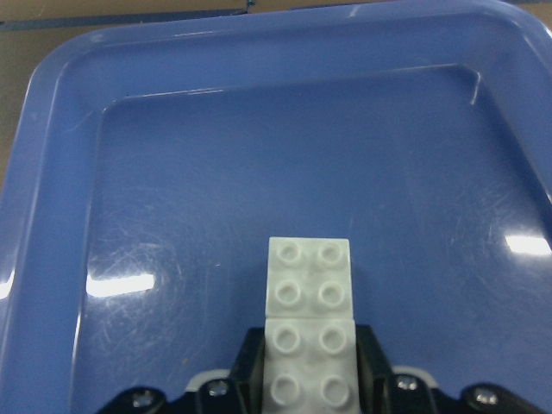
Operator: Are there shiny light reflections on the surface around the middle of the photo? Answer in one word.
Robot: Yes
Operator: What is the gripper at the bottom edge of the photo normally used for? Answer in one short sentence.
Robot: It is used to grasp and hold objects.
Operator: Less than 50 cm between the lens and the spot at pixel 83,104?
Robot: Yes
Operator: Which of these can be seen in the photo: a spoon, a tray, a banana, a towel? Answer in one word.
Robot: Tray
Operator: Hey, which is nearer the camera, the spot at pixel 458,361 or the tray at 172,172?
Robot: spot at pixel 458,361
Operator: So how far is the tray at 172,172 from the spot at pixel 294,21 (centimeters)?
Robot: 10.3
